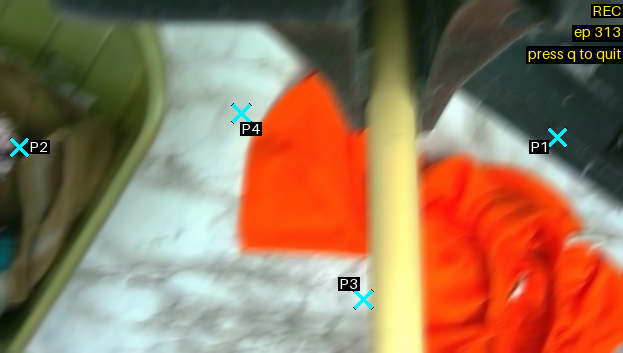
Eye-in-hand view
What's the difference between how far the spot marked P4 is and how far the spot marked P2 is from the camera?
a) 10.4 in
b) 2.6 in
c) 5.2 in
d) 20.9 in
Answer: c)
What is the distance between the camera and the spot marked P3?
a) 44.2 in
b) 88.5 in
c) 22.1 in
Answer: c)
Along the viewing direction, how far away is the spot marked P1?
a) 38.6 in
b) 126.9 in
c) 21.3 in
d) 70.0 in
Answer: c)
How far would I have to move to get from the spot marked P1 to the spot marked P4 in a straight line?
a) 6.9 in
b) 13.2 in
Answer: b)
